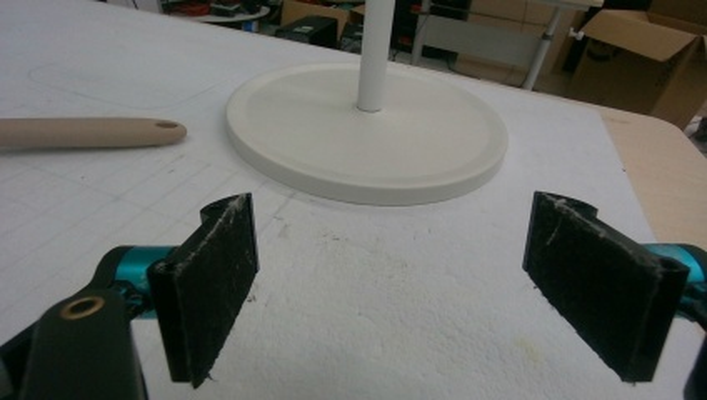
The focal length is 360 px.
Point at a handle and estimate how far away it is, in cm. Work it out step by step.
Pixel: (25, 132)
Edge pixels: (93, 119), (93, 145)
Apparent size = 145 - 119 = 26 px
Physical size ~ 1.6 cm
Depth = focal length * physical size / apparent size = 360 * 1.6 / 26 = 22.2 cm
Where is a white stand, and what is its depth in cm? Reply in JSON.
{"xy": [406, 154], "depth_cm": 22.7}
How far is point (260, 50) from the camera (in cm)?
40.3
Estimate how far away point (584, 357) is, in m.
0.14
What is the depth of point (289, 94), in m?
0.29
